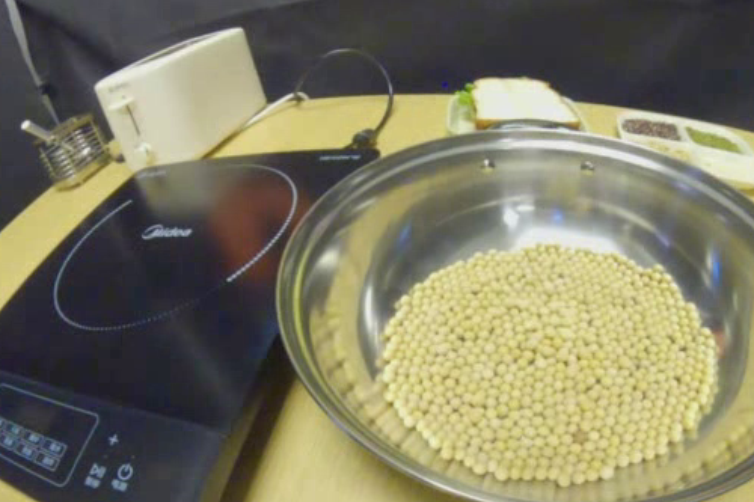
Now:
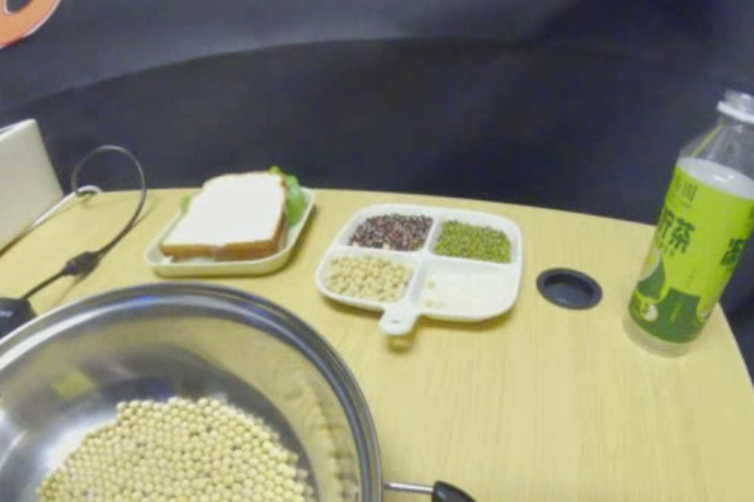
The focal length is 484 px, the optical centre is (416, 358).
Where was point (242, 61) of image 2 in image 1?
out of view
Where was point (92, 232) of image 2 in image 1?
[336, 123]
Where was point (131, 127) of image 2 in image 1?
[336, 44]
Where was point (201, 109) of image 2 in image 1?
[417, 30]
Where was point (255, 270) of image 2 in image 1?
hidden
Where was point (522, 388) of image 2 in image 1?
out of view
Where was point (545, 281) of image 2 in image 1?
out of view
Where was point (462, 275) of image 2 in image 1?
[725, 163]
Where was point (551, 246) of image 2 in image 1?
out of view
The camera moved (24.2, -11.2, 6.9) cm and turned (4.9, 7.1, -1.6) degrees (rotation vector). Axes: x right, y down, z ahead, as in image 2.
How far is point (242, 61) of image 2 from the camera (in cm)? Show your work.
Same point in image 1: out of view, so can't triangulate
Depth by eye ≈ 48.8 cm
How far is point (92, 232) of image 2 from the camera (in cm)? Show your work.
Same point in image 1: (336, 123)
Lens distortion: too large to triangulate
Depth by eye ≈ 47.4 cm
